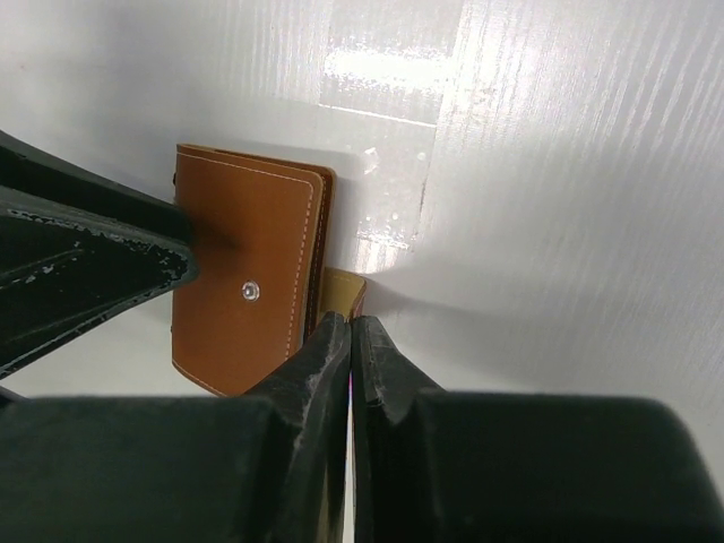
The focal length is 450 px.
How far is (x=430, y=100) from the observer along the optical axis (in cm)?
16.4

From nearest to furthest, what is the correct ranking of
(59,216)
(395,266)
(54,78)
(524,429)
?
(524,429)
(59,216)
(395,266)
(54,78)

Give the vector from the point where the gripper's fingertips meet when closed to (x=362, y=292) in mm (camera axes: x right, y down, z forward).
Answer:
(3, -9, 38)

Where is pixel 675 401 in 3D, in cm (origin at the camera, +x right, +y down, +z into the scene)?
(11.8, 4.9, 16.5)

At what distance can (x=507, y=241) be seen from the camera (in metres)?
0.17

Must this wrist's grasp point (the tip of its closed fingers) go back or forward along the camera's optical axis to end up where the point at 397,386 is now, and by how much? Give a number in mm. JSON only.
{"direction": "back", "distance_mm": 67}

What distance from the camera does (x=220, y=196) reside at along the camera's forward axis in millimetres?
187

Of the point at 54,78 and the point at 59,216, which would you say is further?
the point at 54,78

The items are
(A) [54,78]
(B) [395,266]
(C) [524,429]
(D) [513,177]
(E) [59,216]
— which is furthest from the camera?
(A) [54,78]

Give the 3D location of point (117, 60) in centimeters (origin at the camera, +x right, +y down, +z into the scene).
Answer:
(-11.2, -9.6, 20.0)

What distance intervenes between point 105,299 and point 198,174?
67 millimetres

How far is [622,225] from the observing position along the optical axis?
0.512 feet

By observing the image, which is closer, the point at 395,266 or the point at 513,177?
the point at 513,177

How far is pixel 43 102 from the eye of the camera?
21.7cm

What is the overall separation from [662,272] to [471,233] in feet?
0.22

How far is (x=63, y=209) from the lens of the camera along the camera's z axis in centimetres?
13.6

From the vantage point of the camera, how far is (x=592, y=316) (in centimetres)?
16.6

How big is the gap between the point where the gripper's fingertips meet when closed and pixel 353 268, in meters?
0.04

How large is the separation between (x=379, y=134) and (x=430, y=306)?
0.07 m

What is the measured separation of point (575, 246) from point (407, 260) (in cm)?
6.3

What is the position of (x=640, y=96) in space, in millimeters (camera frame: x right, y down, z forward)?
(92, -57, 145)

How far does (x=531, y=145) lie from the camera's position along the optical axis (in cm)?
15.8

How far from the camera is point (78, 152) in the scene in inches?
8.61

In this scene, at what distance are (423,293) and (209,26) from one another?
0.469 ft

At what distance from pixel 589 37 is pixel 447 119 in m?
0.05

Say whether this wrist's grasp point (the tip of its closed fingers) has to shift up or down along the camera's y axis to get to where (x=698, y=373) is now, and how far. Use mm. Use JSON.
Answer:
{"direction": "down", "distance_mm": 19}

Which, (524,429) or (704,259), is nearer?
(524,429)
